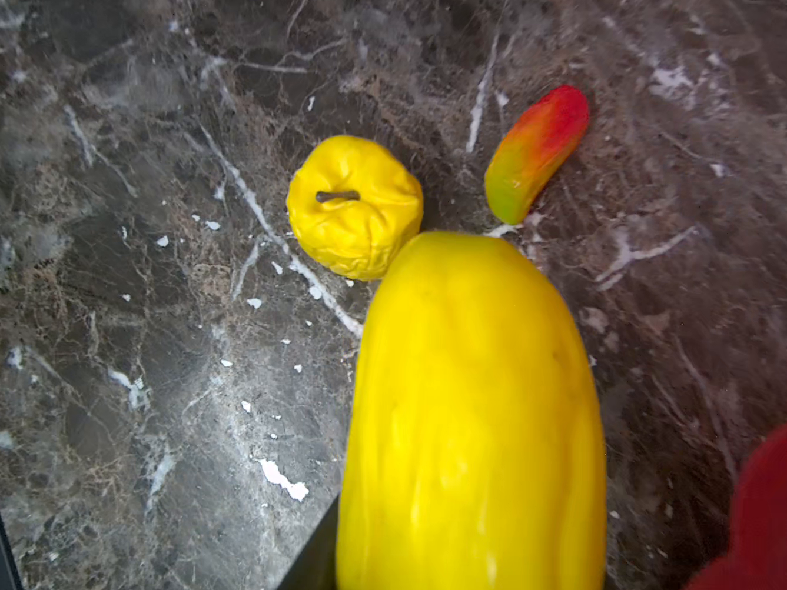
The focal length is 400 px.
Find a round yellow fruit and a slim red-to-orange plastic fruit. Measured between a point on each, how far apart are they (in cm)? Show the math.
Round yellow fruit: pixel (354, 201), depth: about 18.2 cm
Slim red-to-orange plastic fruit: pixel (547, 132), depth: about 21.8 cm
Offset across the image: about 10.6 cm
Depth offset = 21.8 - 18.2 = 3.6 cm
Total distance = sqrt(offset across the image^2 + depth offset^2) = sqrt(10.6^2 + 3.6^2) = 11.2 cm
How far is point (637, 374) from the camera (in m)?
0.225
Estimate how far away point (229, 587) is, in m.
0.073
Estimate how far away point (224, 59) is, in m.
0.269
